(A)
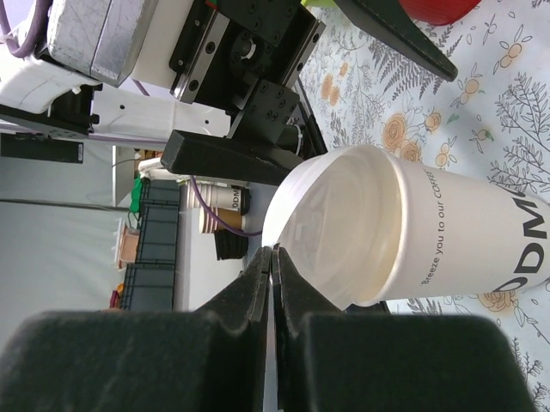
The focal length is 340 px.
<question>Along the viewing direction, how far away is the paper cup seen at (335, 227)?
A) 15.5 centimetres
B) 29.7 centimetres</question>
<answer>A</answer>
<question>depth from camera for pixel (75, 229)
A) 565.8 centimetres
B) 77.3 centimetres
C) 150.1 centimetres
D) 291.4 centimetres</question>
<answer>D</answer>
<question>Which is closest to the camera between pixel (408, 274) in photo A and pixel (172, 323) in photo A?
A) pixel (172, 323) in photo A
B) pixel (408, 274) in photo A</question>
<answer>A</answer>
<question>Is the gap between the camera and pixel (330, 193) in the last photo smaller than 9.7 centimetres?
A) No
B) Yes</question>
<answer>A</answer>
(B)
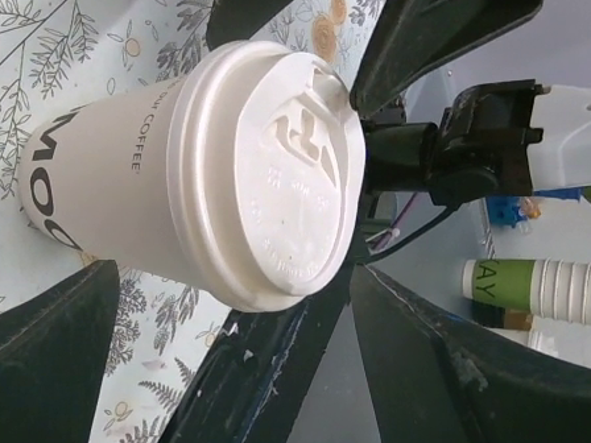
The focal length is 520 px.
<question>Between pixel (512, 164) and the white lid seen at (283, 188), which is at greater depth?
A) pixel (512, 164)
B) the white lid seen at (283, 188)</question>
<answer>A</answer>
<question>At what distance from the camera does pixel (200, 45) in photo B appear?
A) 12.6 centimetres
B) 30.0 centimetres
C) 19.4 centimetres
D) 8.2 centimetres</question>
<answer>B</answer>
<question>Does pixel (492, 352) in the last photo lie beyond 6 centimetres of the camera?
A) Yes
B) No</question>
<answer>A</answer>
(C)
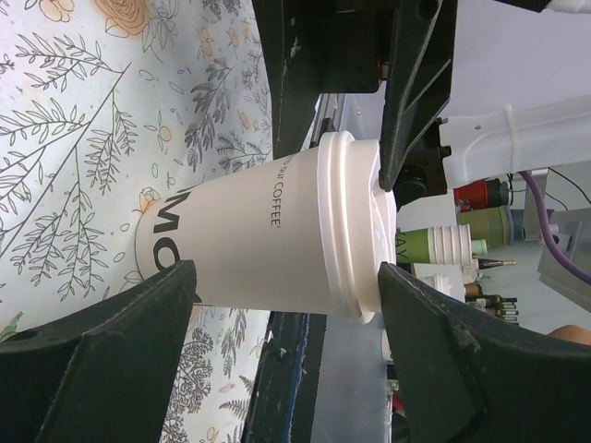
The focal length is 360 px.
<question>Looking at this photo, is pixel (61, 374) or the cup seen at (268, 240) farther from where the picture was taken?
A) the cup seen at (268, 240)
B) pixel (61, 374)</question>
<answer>A</answer>
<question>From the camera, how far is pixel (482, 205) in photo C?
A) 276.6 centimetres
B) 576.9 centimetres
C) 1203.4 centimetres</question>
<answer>A</answer>
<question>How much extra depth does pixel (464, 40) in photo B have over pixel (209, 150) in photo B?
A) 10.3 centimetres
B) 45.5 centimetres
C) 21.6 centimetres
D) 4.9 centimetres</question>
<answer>D</answer>
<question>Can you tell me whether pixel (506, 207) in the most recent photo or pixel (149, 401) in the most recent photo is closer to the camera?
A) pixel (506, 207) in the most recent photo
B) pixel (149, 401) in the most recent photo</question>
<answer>B</answer>
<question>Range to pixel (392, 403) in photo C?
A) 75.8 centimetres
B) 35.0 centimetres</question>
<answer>A</answer>
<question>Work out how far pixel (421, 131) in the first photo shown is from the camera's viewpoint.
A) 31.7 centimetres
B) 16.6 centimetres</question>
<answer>A</answer>
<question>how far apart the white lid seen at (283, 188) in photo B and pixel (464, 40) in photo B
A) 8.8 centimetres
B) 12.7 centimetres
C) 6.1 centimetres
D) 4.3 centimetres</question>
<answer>A</answer>
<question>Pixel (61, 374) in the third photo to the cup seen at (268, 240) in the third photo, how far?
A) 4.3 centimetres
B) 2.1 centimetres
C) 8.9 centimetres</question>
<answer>C</answer>
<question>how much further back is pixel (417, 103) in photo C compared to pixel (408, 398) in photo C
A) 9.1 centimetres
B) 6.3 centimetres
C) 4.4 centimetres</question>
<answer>A</answer>
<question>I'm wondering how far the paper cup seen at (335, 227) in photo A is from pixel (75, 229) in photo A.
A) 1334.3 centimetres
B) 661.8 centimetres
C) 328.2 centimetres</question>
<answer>C</answer>
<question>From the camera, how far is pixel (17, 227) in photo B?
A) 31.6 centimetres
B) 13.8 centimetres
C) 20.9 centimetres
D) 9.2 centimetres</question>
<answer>C</answer>
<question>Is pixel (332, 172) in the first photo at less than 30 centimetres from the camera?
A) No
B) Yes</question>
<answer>B</answer>
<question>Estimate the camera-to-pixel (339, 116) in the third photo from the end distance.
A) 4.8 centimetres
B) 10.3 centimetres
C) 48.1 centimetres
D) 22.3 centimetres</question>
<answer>C</answer>
